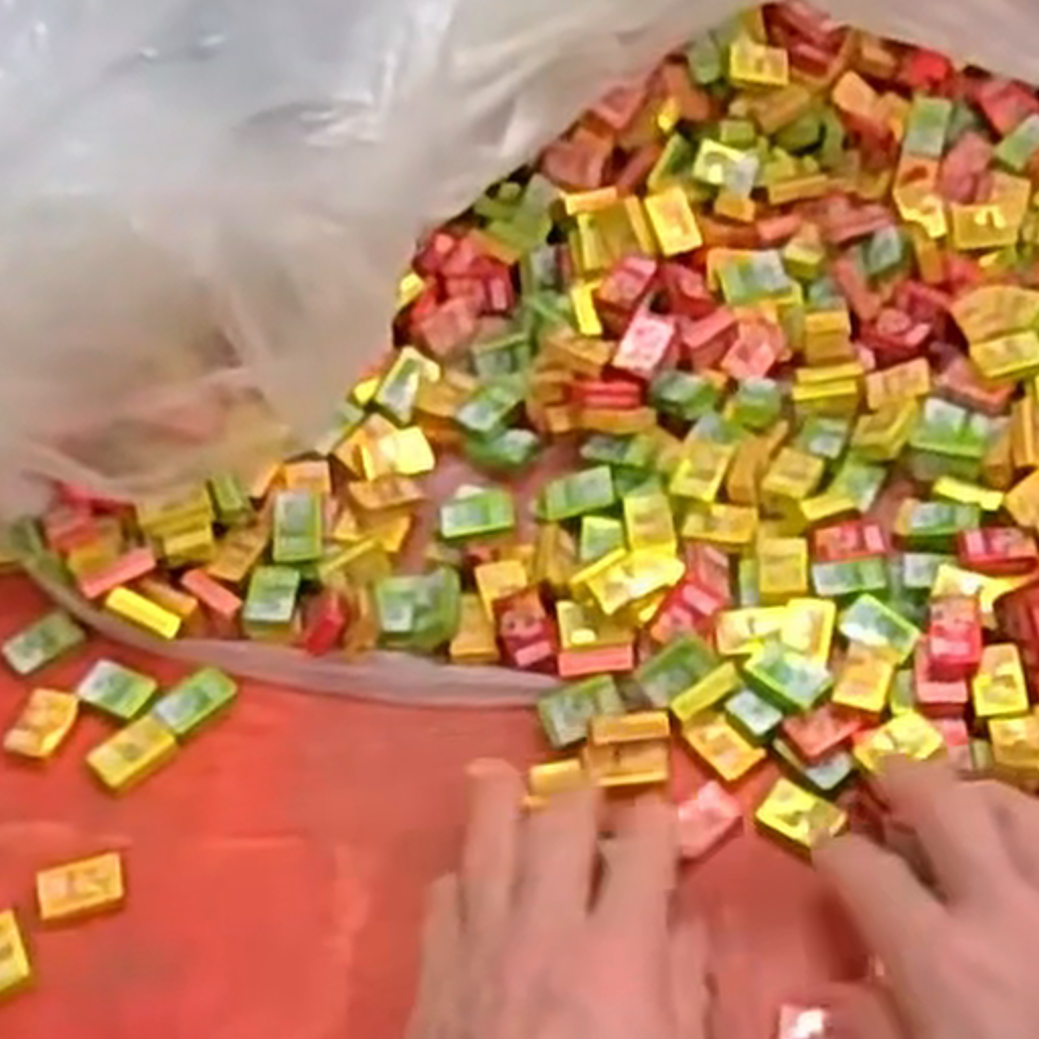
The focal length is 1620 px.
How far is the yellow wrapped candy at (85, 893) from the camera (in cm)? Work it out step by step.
Edges: (34, 902), (126, 877)
Physical span ≈ 3.0 cm
Span in the image = sqrt((126 - 34)^2 + (902 - 877)^2) = 95 px
Distance = focal length * physical span / span in the image = 1620 * 3.0 / 95 = 51.2 cm
